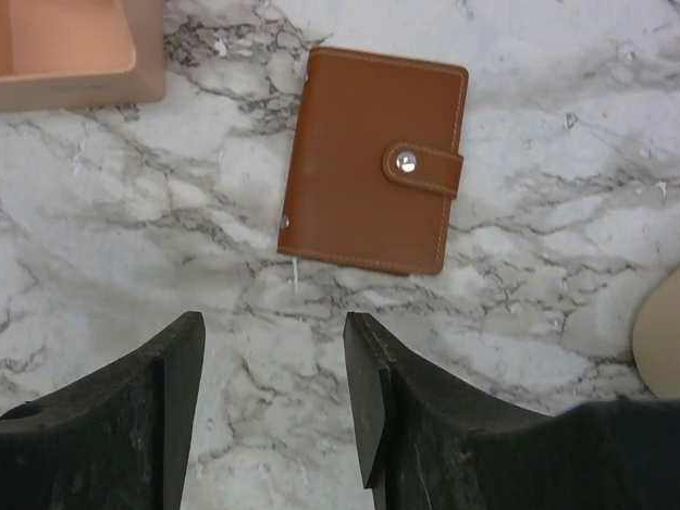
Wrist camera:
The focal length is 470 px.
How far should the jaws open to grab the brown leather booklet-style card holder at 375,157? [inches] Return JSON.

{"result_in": 3.2}

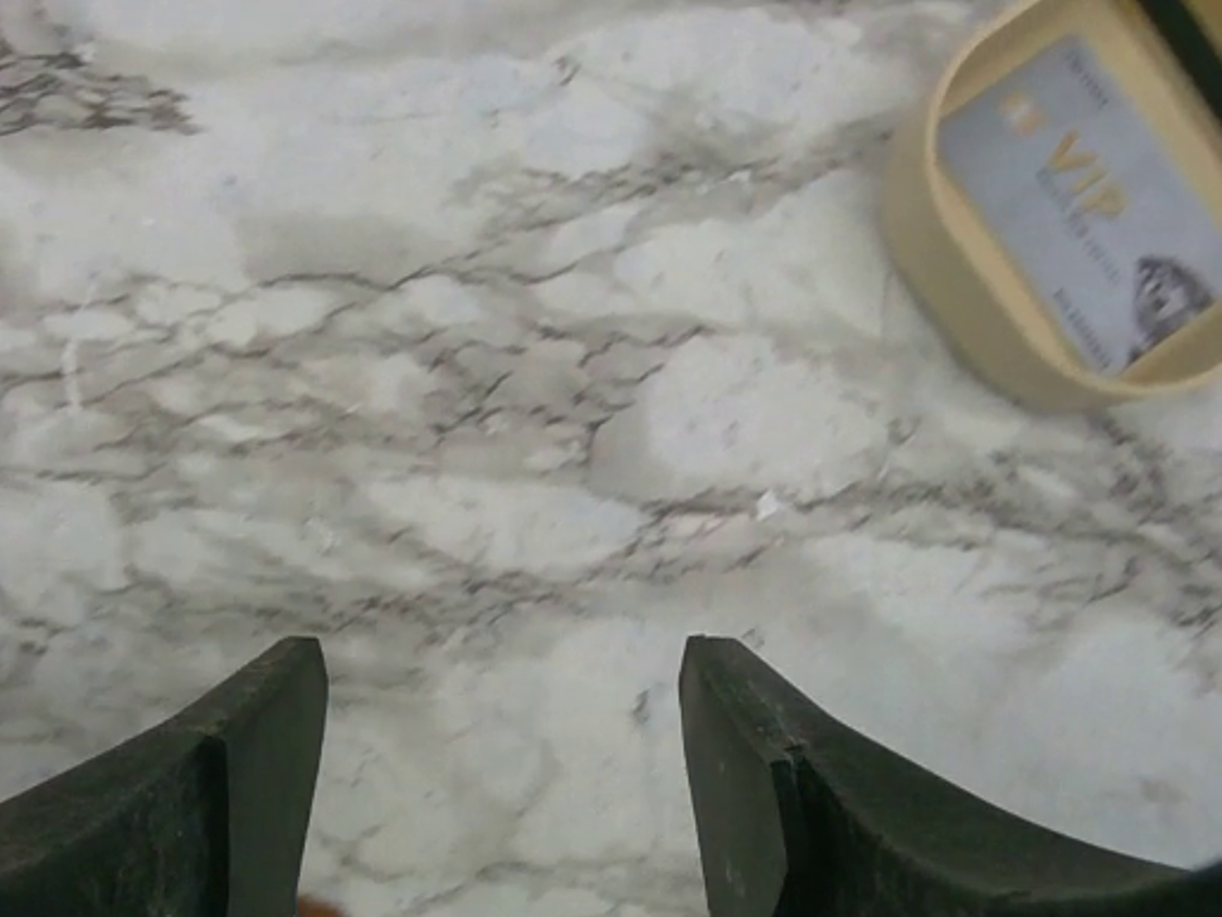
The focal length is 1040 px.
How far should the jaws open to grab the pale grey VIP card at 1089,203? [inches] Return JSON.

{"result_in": 2.1}

